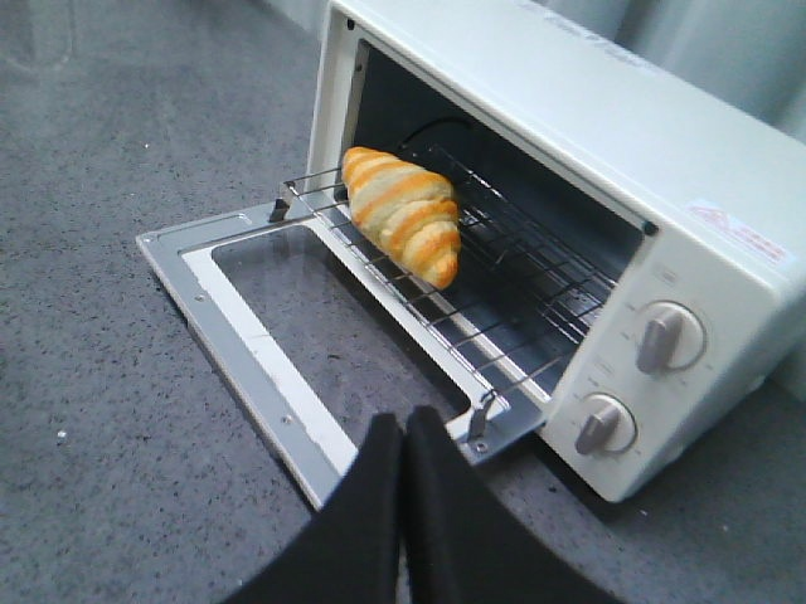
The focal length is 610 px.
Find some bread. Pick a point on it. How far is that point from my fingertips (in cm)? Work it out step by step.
Where the fingertips would meet: pixel (411, 456), depth ≈ 11.7 cm
Bread: pixel (404, 208), depth ≈ 42.1 cm
Forward = object depth − fingertip depth = 42.1 − 11.7 = 30.4 cm
Right of the fingertips ≈ -0.3 cm
Down from the fingertips ≈ -8.7 cm
Straight-line distance = √(forward² + right² + down²) = √(30.4² + (-0.3)² + (-8.7)²) = 31.6 cm
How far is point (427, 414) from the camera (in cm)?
10.9
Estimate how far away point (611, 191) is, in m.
0.32
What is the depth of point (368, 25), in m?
0.42
